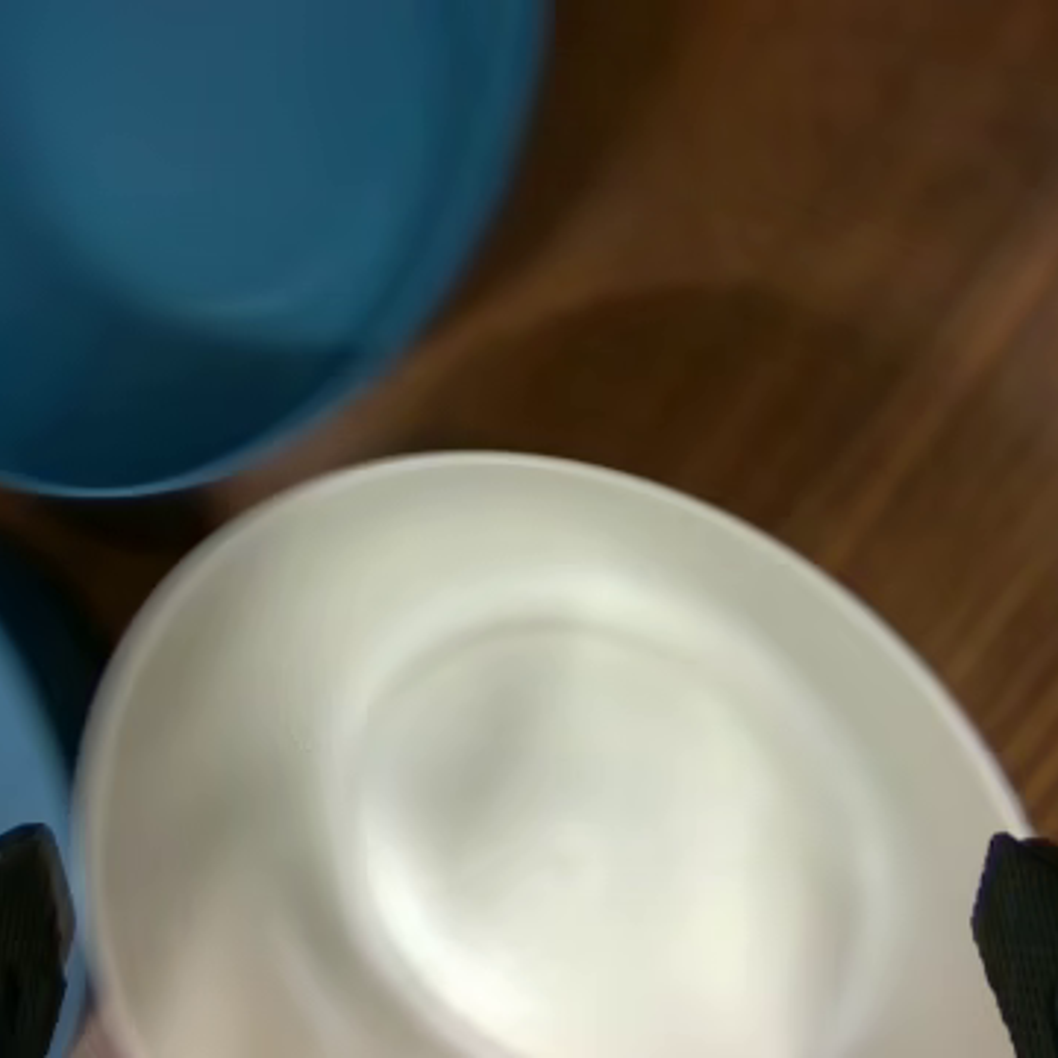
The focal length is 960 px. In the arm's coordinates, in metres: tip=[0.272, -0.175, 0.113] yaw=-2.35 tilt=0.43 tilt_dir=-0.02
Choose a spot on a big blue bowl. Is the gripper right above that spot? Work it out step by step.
Big blue bowl: pixel (127, 207)
Going straight down, the gripper lands at: (716, 625)
Offset right in the image ≈ -0.161 m
Offset up in the image ≈ 0.100 m
Image right, in the arm's axes = (cos(yaw), sin(yaw)) = (cos(-2.35), sin(-2.35)) = (-0.703, -0.711)
Image up, in the arm's axes = (-sin(yaw), cos(yaw)) = (0.711, -0.703)
Move = offset right × image right + offset up × image up = -0.161 × (-0.703, -0.711) + 0.100 × (0.711, -0.703) = (0.184, 0.044) m
New position = tip + move = (0.272, -0.175) + (0.184, 0.044) = (0.456, -0.131) m
Length of the move = √(0.184² + 0.044²) = 0.189 m
Lined up (within 0.02 m)? 0.189 ≥ 0.02, so no
